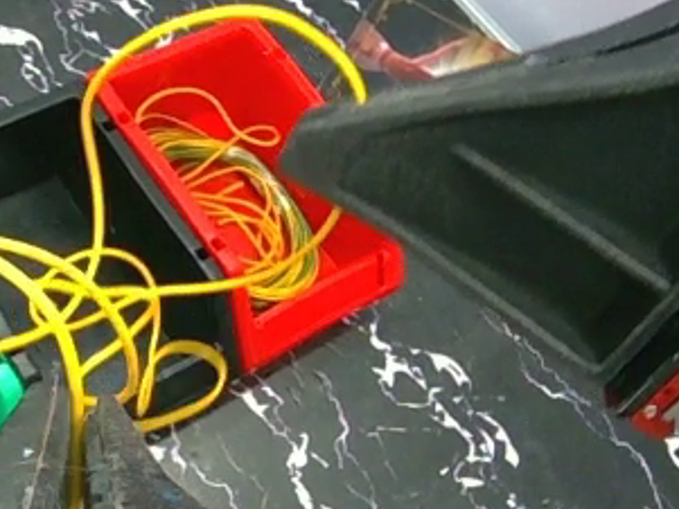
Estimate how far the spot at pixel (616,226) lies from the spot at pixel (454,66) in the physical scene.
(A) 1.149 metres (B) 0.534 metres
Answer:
(B) 0.534 metres
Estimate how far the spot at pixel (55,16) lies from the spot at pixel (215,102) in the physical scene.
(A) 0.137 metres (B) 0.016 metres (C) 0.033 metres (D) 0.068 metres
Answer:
(A) 0.137 metres
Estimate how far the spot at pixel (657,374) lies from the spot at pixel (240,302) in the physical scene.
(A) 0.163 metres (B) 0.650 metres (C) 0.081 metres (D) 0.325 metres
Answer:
(D) 0.325 metres
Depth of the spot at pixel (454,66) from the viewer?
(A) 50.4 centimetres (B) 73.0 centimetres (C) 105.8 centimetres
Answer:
(B) 73.0 centimetres
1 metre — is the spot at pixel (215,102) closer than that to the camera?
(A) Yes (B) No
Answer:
(A) Yes
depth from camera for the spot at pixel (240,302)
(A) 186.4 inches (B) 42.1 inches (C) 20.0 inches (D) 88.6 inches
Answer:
(C) 20.0 inches
